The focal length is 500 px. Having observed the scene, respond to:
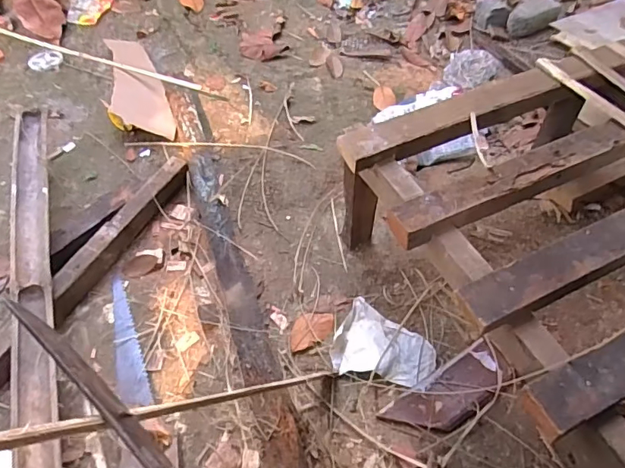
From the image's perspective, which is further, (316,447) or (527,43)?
(527,43)

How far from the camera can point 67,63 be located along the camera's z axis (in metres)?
1.48

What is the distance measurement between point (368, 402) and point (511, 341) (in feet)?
1.03

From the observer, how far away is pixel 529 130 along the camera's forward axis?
1.24 metres

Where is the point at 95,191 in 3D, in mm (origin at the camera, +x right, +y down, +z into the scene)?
(-510, -101, 1172)

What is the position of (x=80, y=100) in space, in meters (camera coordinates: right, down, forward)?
(-0.649, -0.374, 1.386)

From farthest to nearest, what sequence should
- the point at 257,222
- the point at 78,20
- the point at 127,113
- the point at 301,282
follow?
the point at 78,20 → the point at 127,113 → the point at 257,222 → the point at 301,282

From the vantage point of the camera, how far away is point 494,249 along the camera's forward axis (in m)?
1.04

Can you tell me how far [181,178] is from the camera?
1103 mm

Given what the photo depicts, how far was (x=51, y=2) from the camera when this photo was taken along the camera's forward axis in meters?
1.66

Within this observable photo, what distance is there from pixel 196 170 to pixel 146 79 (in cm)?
41.4

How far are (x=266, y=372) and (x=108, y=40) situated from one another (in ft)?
4.01

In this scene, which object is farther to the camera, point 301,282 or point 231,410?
point 301,282

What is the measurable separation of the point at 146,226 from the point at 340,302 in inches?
18.38

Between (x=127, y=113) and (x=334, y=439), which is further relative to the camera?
(x=127, y=113)

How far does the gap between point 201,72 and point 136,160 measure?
351mm

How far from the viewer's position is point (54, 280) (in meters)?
0.94

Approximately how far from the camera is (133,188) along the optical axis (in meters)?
1.11

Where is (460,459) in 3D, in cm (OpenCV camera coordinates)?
(23.8, 36.4, 80.5)

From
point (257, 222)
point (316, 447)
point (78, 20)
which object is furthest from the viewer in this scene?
point (78, 20)

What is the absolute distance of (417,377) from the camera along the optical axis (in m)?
0.87

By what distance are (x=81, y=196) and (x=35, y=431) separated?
37.64 inches

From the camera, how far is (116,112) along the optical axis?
4.124 ft
